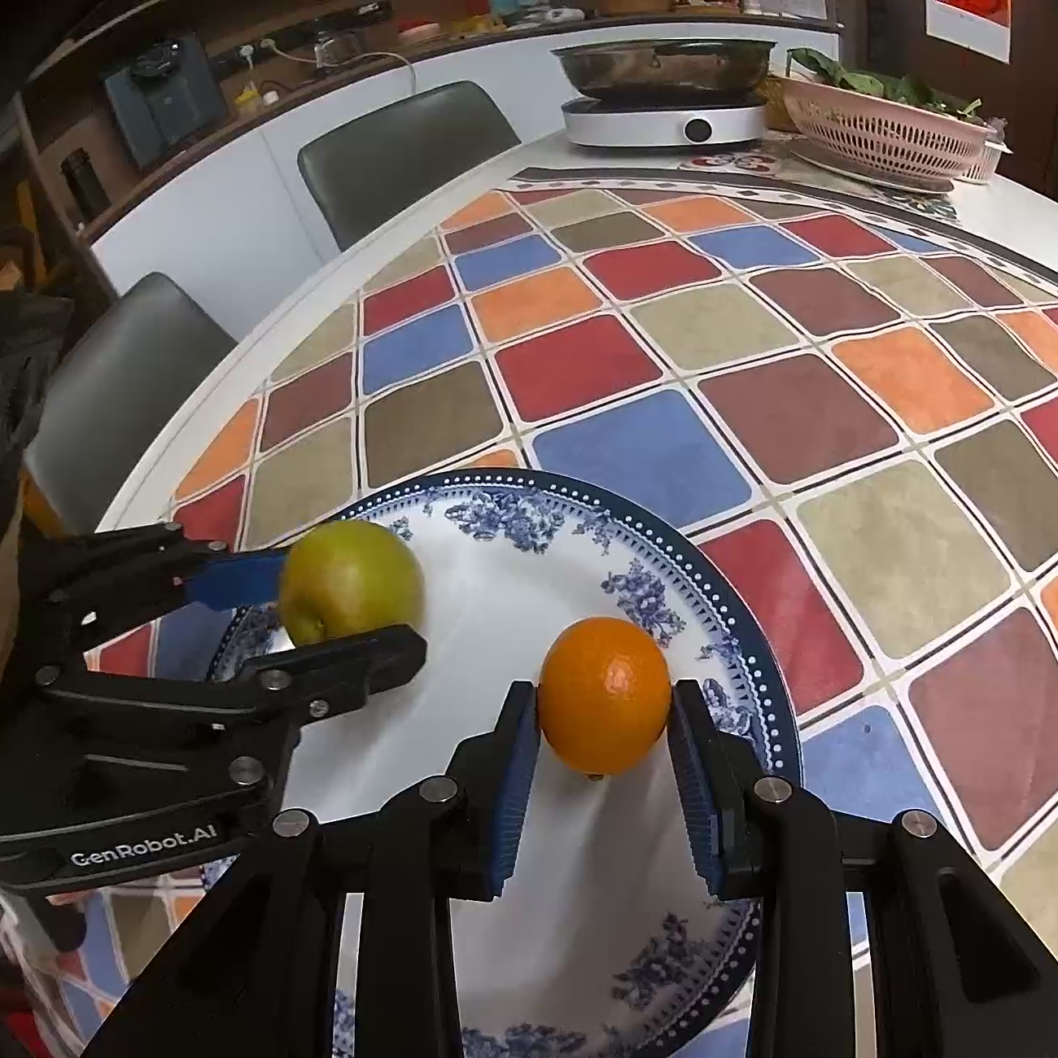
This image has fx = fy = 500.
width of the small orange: 0.031 meters
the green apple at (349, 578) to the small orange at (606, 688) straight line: 0.077 meters
